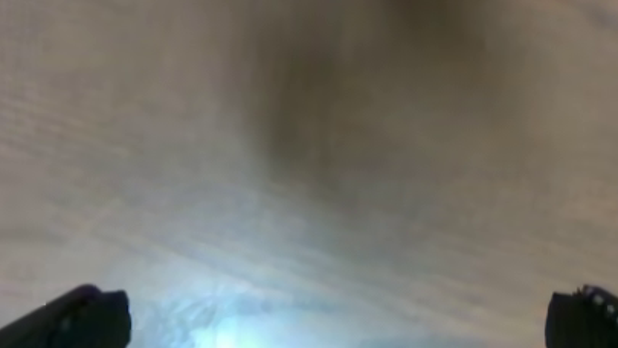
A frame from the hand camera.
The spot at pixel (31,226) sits 25.7 centimetres from the camera.
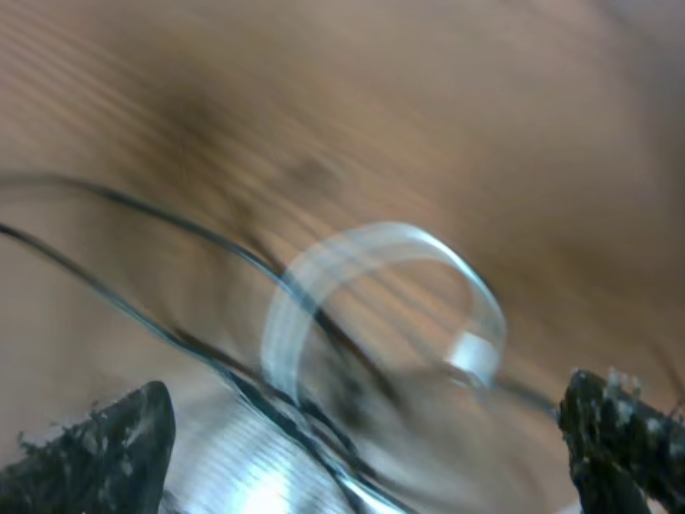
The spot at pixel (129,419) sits 8.0 centimetres from the camera.
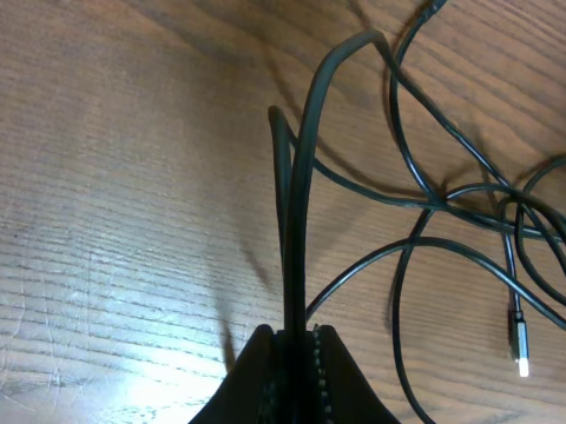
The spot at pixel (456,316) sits 26.0 centimetres from the camera.
